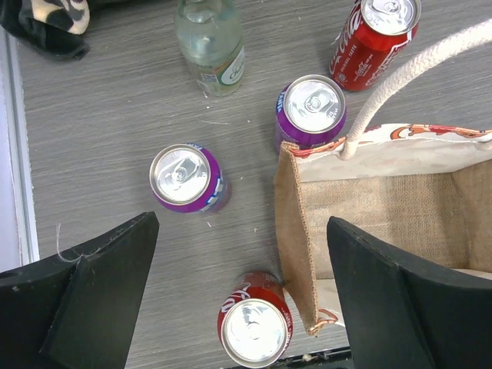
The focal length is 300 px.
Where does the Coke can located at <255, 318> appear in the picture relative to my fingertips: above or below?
below
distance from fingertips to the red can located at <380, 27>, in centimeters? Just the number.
23.7
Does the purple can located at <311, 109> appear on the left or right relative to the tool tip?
right
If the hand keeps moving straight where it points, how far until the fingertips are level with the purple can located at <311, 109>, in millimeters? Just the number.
138
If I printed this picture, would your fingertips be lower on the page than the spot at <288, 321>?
no
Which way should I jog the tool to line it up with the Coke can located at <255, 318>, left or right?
right
